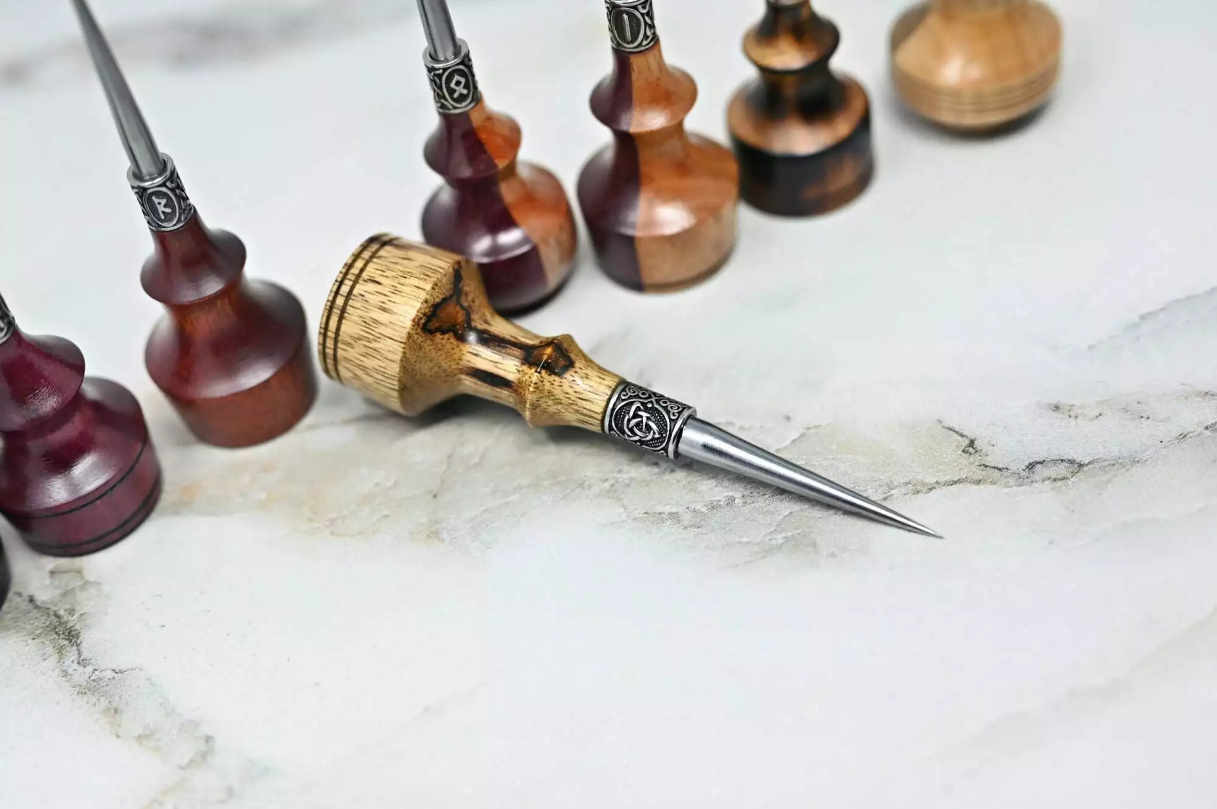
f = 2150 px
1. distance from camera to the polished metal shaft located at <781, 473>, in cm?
I'd say 41.1 centimetres.
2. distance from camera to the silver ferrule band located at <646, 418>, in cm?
I'd say 41.5 centimetres.
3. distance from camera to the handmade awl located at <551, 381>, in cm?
I'd say 42.0 centimetres.
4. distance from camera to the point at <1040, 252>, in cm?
I'd say 45.3 centimetres.
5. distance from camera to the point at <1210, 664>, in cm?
I'd say 38.0 centimetres.
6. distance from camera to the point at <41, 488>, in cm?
I'd say 41.5 centimetres.
